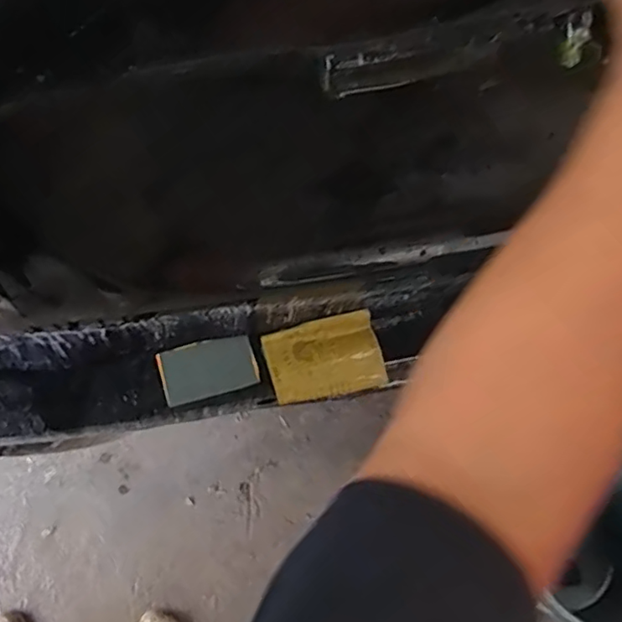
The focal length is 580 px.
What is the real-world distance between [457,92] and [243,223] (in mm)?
177

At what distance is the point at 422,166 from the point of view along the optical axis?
0.453m

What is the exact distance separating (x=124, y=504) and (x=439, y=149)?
110.3 cm

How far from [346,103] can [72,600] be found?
1.199 metres

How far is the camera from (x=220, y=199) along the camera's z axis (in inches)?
16.70

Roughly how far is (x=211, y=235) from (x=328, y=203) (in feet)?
0.315

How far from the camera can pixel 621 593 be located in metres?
1.138

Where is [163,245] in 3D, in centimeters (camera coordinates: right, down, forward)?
(-11.5, -5.1, 43.3)

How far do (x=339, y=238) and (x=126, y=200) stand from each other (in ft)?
0.597

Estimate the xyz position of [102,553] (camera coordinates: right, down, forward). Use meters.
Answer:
(-0.454, 0.526, 1.212)

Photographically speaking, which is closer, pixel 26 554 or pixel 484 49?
pixel 484 49

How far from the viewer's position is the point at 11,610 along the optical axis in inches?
44.81

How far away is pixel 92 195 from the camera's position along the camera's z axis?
36.7 centimetres

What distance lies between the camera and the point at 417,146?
17.28 inches

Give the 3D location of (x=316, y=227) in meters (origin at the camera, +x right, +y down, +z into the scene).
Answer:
(0.002, -0.069, 0.474)

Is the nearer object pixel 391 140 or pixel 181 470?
pixel 391 140

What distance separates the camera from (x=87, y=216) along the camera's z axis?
1.244 feet

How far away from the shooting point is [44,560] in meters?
1.185

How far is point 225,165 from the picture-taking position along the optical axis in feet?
1.325

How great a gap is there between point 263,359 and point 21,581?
2.866ft

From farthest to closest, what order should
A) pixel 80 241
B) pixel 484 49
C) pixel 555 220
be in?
pixel 80 241
pixel 484 49
pixel 555 220

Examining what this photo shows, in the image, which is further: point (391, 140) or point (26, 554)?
point (26, 554)

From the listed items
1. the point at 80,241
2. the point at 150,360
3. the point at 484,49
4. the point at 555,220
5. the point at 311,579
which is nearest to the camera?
the point at 311,579
